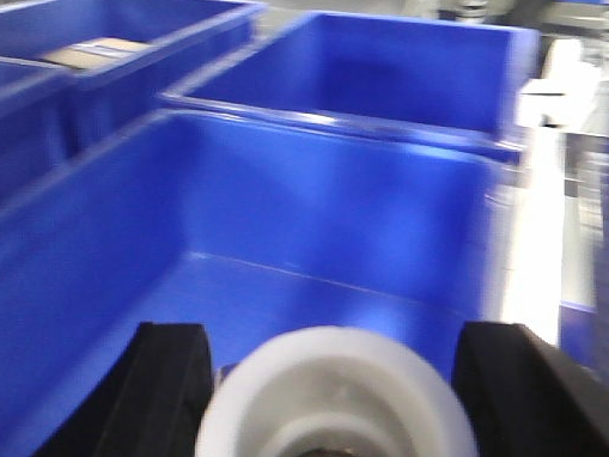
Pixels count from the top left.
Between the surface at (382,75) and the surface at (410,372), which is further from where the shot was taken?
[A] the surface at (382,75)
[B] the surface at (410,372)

A

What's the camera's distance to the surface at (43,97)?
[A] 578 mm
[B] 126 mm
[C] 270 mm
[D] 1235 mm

A

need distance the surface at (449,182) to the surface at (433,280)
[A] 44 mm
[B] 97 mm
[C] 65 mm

B

